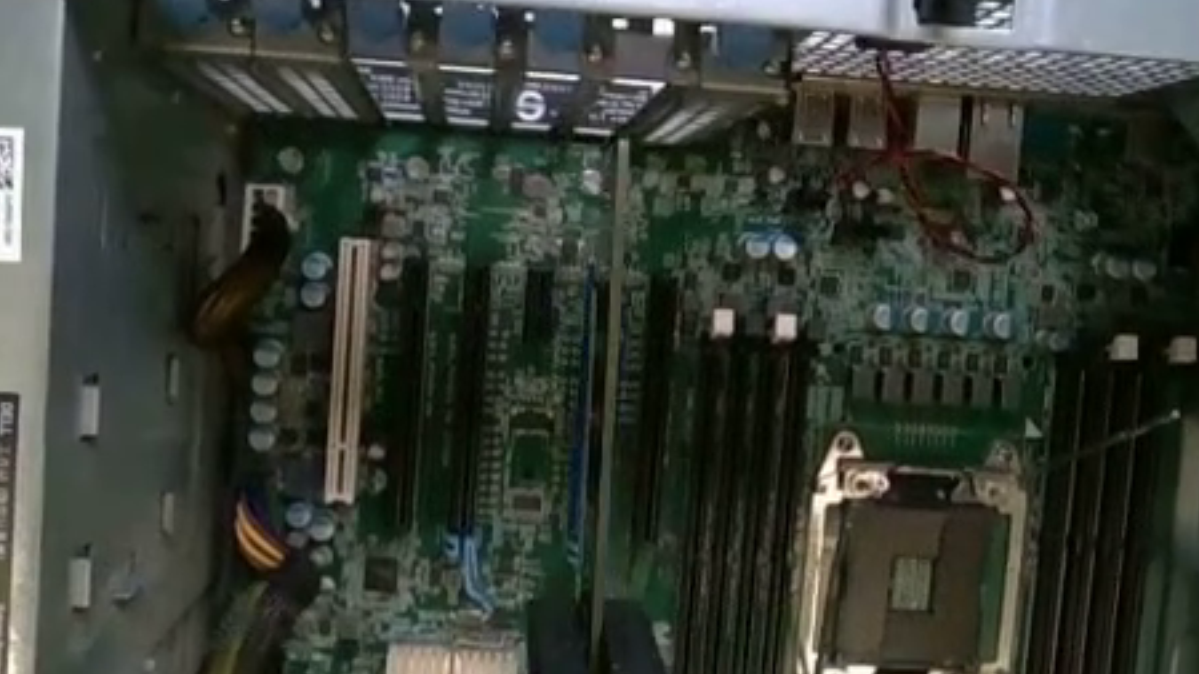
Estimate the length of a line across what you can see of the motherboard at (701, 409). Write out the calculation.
Actual size ≈ 27.6 cm
Edge pixels: (246, 403), (1054, 414)
Size in pixels = sqrt((1054 - 246)^2 + (414 - 403)^2) = 808 px
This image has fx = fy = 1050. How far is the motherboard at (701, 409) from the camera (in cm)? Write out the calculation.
Distance = focal length * actual size / size in pixels = 1050 * 27.6 / 808 = 35.9 cm
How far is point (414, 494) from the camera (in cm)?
35.0
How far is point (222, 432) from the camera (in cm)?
35.1
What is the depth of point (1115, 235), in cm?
36.0
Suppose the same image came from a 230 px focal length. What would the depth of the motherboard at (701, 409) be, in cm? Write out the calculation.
Distance = focal length * actual size / size in pixels = 230 * 27.6 / 808 = 7.9 cm
